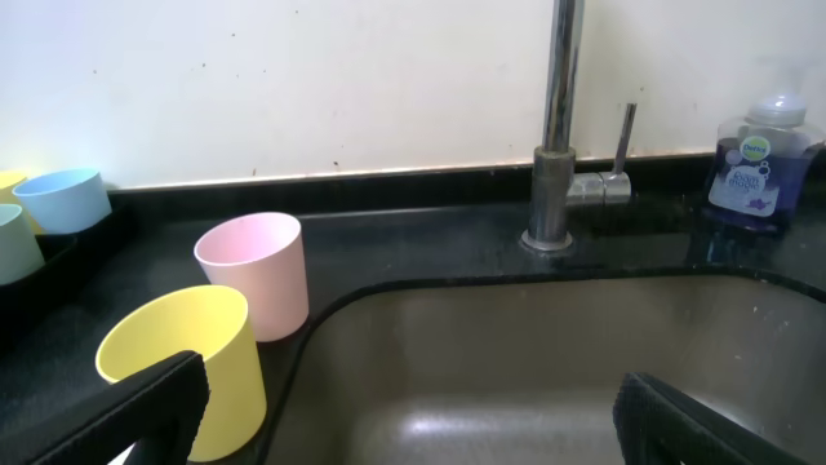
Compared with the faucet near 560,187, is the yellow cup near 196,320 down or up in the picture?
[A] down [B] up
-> A
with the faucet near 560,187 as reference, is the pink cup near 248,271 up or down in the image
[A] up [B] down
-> B
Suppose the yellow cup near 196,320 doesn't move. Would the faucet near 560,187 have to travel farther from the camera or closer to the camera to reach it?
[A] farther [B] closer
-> B
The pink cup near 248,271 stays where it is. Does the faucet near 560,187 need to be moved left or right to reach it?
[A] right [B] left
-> B
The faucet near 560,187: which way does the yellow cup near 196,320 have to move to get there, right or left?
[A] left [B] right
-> B
